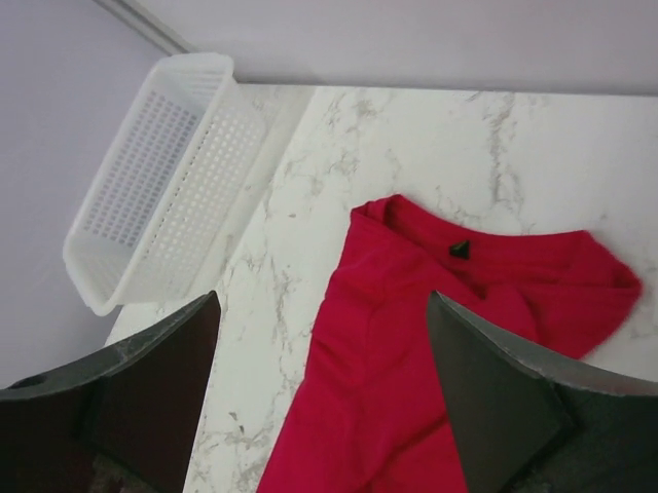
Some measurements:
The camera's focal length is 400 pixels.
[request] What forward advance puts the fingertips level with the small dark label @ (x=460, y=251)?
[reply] 12.2 centimeters
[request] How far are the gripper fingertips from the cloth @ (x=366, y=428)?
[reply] 21.8 centimeters
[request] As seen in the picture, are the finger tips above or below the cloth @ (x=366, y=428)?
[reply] Above
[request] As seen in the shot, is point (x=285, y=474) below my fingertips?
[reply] Yes
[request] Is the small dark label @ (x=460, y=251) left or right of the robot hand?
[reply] Right
